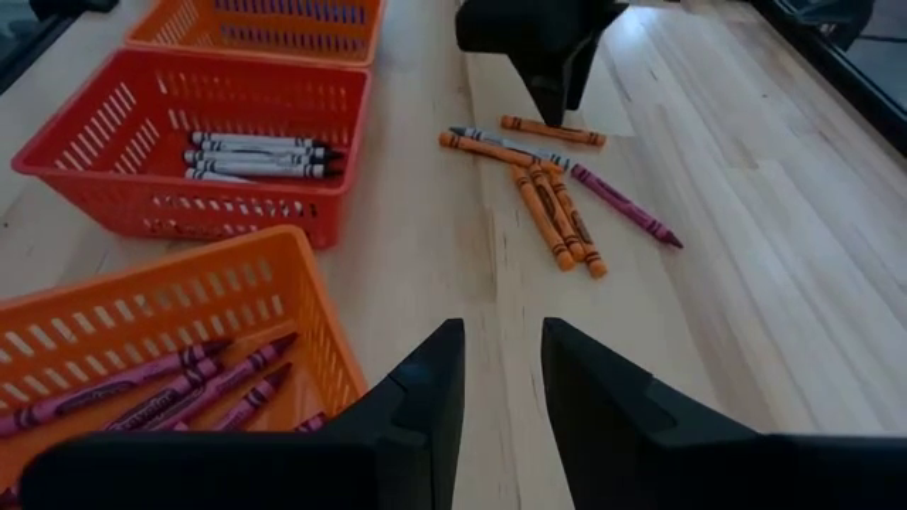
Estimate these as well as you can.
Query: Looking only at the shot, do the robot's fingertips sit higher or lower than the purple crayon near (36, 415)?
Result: higher
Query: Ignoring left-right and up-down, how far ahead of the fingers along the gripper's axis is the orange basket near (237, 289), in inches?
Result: 3.7 in
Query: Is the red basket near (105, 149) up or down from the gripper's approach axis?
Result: up
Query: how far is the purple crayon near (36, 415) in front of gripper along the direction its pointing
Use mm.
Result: 56 mm
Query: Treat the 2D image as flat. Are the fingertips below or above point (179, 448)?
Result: above
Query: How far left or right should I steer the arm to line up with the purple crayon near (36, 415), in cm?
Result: left 18.3 cm
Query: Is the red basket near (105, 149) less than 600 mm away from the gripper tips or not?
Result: yes
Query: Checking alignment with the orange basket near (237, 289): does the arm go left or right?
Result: left
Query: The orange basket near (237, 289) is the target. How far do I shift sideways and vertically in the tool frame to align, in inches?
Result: left 4.4 in, then down 1.2 in
